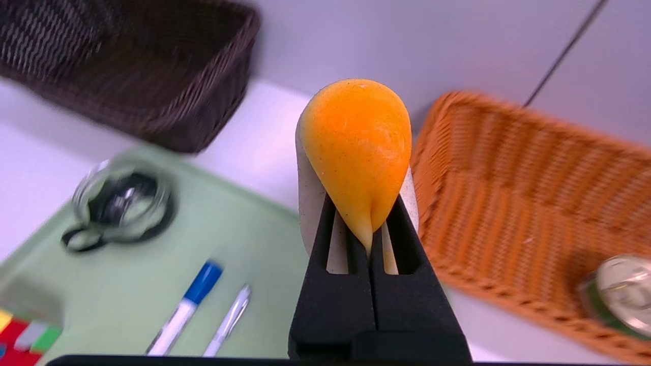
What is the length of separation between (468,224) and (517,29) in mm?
181

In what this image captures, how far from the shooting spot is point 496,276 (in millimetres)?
306

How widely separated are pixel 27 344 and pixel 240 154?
248 millimetres

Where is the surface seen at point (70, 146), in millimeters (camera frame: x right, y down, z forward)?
(-306, -49, 391)

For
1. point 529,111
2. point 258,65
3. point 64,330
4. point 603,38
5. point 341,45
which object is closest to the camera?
point 603,38

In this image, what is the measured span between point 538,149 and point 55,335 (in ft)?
1.514

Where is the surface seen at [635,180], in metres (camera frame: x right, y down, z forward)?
(0.289, -0.006, 0.309)

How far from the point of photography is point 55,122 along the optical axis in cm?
41.1

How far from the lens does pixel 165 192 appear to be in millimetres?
311

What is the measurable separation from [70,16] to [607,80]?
1.985ft

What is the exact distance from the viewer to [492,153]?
346mm

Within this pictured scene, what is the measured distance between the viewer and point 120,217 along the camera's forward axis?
295 mm

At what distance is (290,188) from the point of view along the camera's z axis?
370mm

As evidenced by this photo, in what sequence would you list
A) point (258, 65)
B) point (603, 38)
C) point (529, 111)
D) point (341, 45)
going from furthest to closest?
point (258, 65) → point (341, 45) → point (529, 111) → point (603, 38)

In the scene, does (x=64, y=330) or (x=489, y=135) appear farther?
(x=489, y=135)

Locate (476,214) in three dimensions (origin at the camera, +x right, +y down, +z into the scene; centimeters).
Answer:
(15.4, 2.8, 34.2)

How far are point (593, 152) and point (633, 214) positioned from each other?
0.083m

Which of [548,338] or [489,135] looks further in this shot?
[489,135]

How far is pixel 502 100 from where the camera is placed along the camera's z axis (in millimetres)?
326

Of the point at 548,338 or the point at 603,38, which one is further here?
the point at 548,338

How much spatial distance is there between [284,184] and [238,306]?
139 mm

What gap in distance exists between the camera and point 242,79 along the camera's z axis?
0.394 m

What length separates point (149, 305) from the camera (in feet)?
0.950
